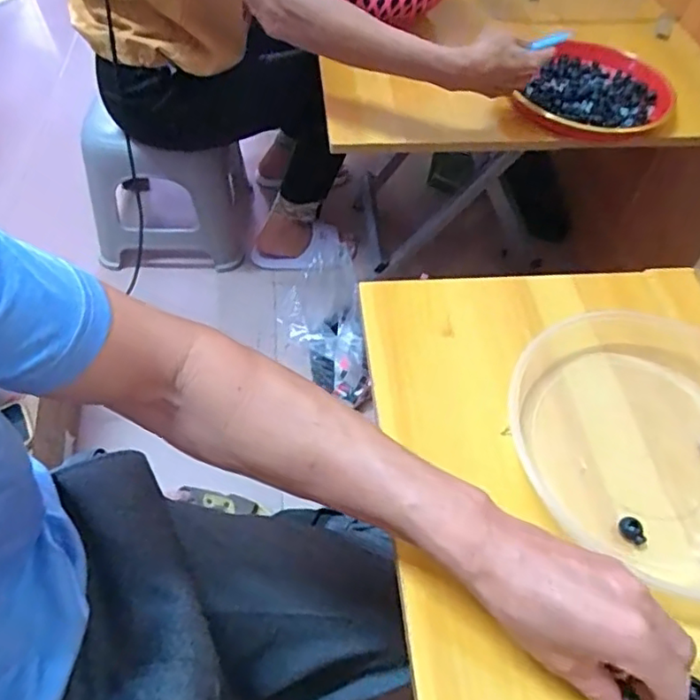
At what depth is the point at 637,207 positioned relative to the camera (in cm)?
108.0

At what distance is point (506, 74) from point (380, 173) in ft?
2.454

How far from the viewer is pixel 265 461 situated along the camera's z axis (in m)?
0.378

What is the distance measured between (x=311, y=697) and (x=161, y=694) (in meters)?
0.193

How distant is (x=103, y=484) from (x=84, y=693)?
147 mm

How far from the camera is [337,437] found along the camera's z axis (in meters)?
0.371

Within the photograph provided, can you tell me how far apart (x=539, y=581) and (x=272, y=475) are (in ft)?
0.563

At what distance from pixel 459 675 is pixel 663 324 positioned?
1.101ft

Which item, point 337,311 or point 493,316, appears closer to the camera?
point 493,316

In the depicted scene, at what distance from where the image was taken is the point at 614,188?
106.9 centimetres

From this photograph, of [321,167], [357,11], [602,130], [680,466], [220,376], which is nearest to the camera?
[220,376]

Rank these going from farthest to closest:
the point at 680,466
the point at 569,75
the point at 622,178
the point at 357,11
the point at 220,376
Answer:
the point at 622,178, the point at 569,75, the point at 357,11, the point at 680,466, the point at 220,376

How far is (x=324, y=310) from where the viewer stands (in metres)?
1.155

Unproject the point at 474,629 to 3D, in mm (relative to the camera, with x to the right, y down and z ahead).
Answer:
(83, 187, 414)

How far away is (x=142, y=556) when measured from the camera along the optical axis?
1.525 ft

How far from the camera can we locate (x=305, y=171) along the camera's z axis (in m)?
1.327

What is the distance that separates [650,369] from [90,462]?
1.634 ft

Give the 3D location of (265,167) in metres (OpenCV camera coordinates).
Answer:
(-0.210, -0.451, 1.382)

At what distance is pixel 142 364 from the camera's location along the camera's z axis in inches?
14.10

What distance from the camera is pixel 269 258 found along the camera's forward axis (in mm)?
1236

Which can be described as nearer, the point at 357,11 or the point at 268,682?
the point at 268,682

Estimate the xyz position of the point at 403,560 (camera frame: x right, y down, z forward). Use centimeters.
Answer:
(3.7, 14.9, 43.1)
